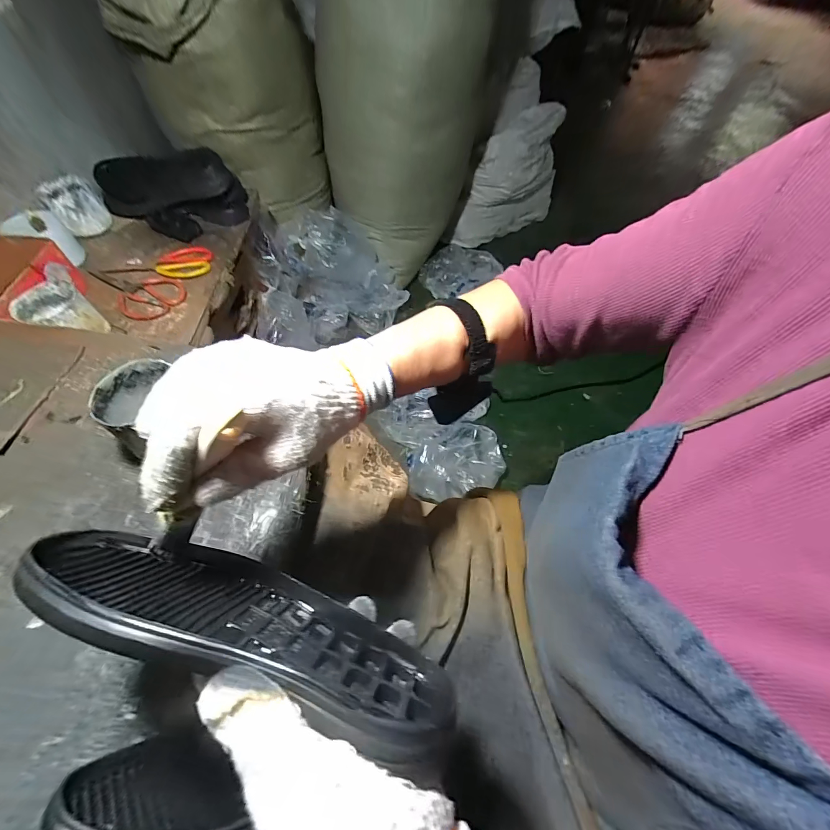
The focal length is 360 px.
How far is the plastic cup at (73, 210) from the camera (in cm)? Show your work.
Edges: (46, 180), (106, 231)
True size across the line of sight: about 16.6 cm
Size in pixels = sqrt((106 - 46)^2 + (231 - 180)^2) = 79 px
Depth = focal length * true size / size in pixels = 360 * 16.6 / 79 = 75.6 cm
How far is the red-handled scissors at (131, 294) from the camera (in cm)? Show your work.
Edges: (88, 273), (187, 296)
True size across the line of sight: about 19.0 cm
Size in pixels = sqrt((187 - 88)^2 + (296 - 273)^2) = 102 px
Depth = focal length * true size / size in pixels = 360 * 19.0 / 102 = 67.1 cm
